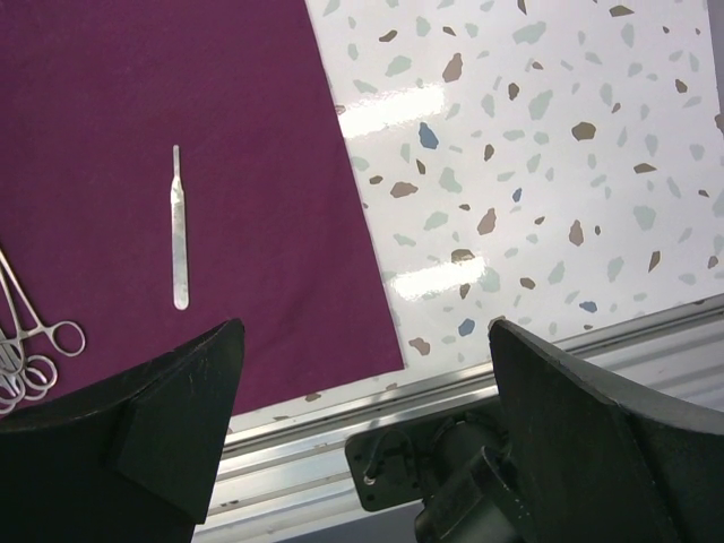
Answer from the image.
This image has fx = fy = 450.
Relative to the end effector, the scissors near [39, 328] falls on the left.
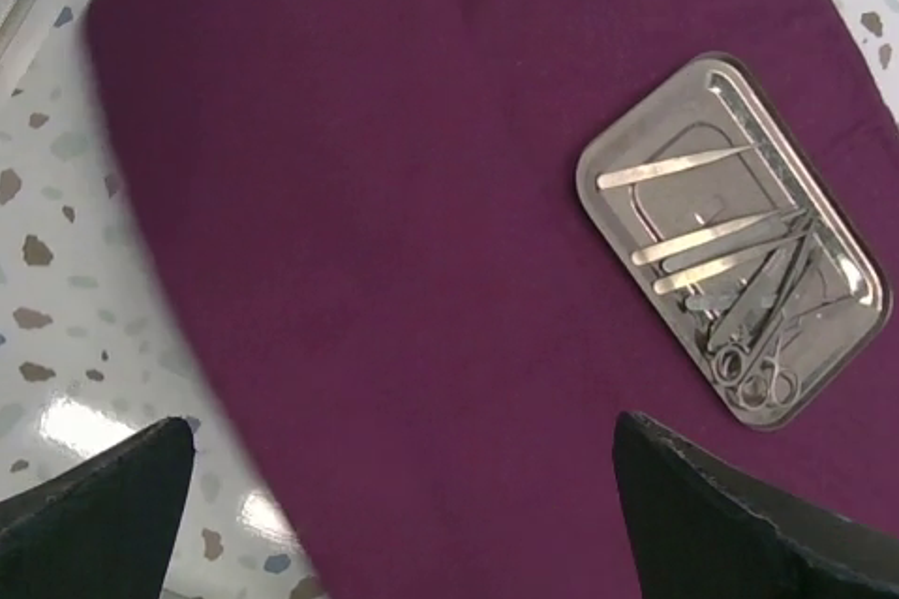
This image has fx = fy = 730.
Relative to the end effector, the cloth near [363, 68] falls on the left.
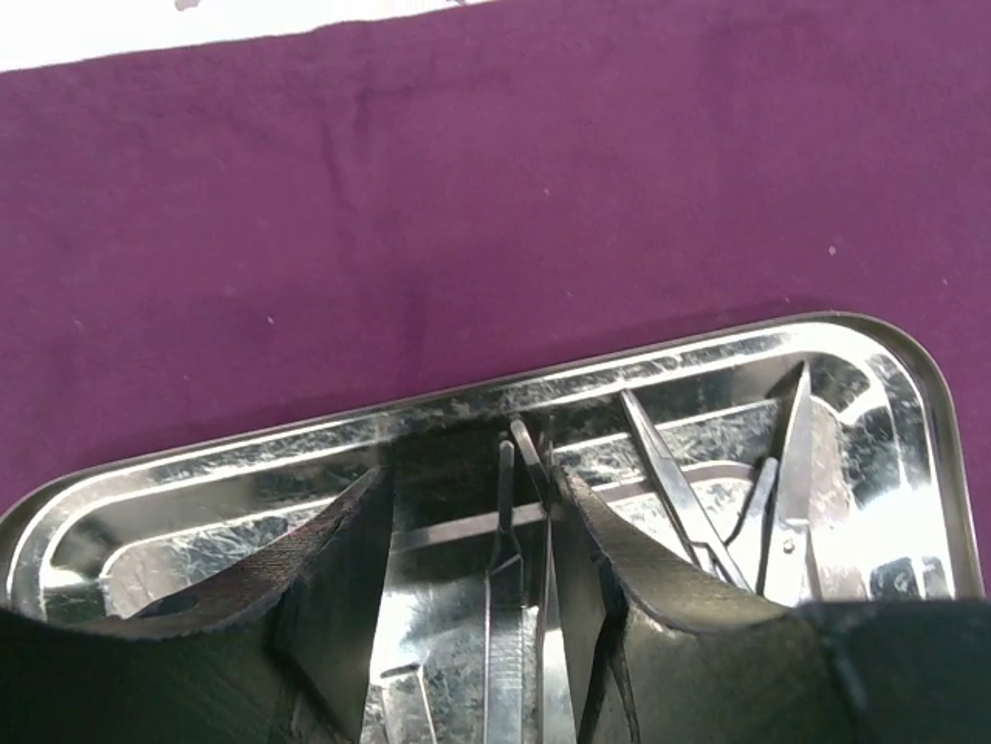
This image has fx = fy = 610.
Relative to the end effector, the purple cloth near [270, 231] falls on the left.
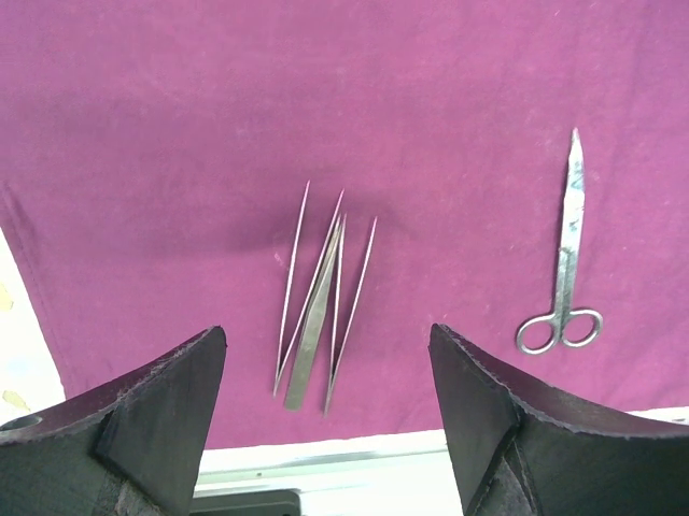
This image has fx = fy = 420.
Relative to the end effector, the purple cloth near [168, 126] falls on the left.
